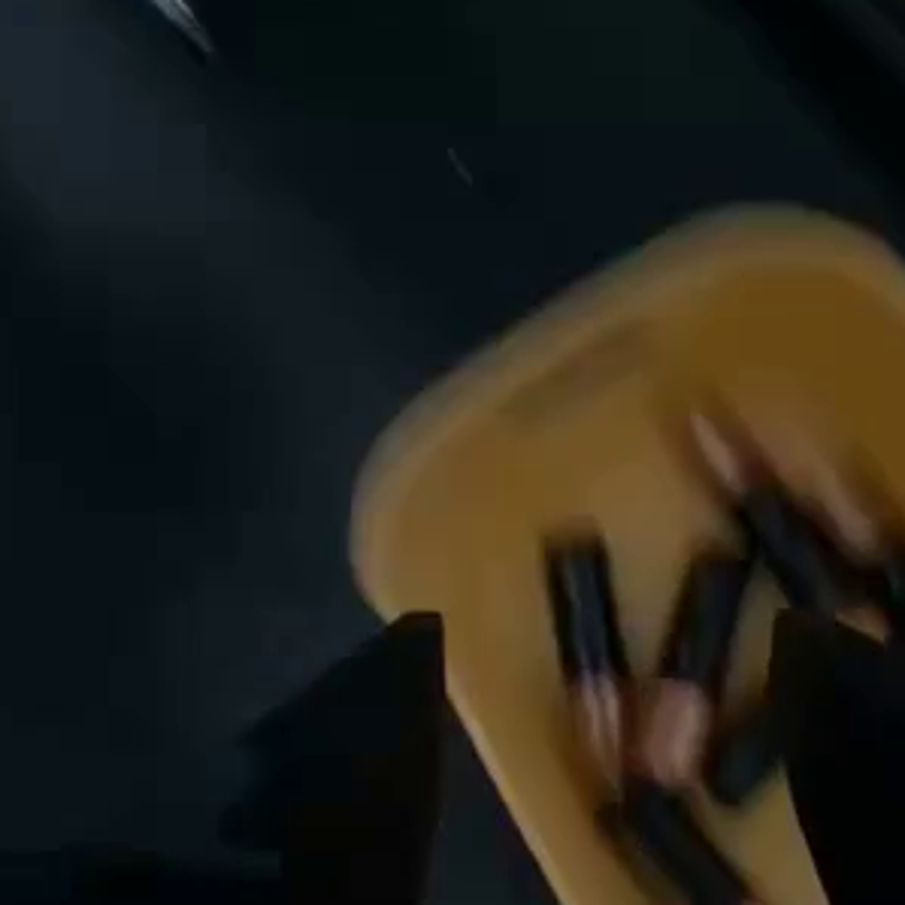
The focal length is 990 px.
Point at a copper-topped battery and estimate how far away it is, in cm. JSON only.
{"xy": [573, 552], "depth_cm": 21.0}
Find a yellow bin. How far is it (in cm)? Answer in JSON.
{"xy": [770, 307], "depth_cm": 18.1}
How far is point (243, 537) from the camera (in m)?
0.235
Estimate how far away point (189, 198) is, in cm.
25.9
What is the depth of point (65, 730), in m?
0.231
